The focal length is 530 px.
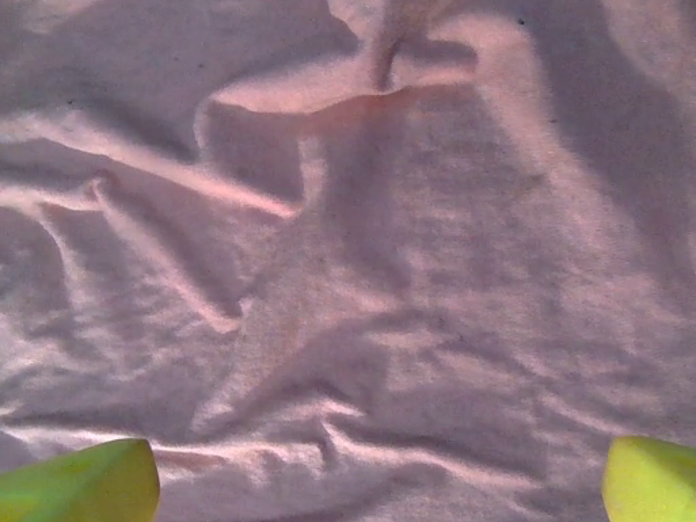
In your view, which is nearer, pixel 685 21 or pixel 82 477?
pixel 82 477

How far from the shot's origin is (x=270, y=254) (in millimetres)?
241

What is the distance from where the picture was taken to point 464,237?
0.217m

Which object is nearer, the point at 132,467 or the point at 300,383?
the point at 132,467

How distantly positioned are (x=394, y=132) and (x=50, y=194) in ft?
0.589

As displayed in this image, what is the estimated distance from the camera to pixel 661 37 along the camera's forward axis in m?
0.200

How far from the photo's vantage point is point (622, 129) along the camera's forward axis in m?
0.202

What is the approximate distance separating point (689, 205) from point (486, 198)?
0.075m

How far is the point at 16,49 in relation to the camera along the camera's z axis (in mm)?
299

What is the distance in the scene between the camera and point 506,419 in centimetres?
20.6

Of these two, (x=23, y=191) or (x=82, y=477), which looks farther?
(x=23, y=191)

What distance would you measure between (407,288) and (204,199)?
0.104 m

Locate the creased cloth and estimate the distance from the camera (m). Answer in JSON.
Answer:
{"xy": [383, 278], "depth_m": 0.225}

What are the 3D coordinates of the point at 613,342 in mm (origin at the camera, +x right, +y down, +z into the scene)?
(101, 31, 197)

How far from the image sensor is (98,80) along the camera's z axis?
27.5 cm

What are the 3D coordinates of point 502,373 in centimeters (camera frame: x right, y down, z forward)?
(6.2, 4.5, 20.8)

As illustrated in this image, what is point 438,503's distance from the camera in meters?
0.211

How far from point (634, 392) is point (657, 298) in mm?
36
